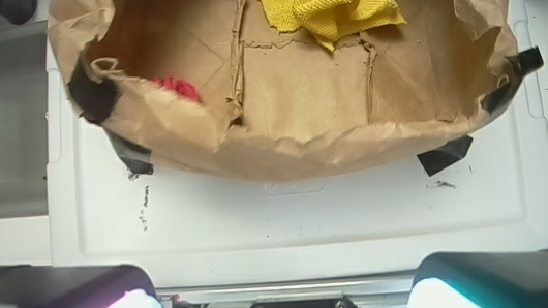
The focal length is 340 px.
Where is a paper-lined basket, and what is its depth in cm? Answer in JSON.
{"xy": [299, 156], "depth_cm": 14.3}
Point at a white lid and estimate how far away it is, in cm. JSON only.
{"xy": [299, 224], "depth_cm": 26.8}
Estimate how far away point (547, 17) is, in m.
0.27
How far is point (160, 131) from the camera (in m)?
0.16
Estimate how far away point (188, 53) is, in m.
0.28
